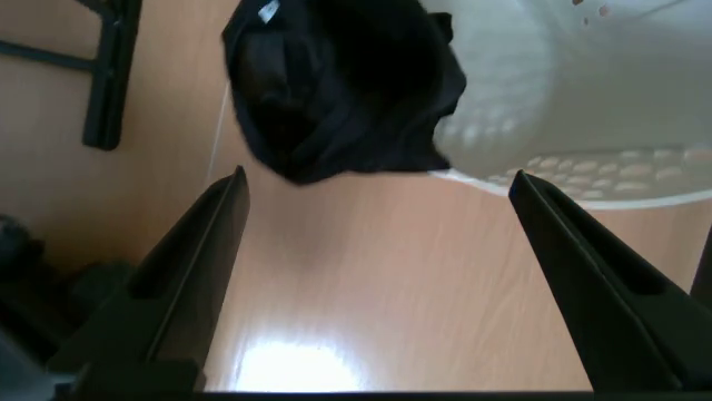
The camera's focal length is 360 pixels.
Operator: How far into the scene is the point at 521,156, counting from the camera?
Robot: Its depth is about 546mm.
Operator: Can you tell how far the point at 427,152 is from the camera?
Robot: 261mm.
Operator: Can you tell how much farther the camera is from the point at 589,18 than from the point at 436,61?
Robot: It's 244mm deeper.
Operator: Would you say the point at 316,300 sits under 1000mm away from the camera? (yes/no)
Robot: Yes.
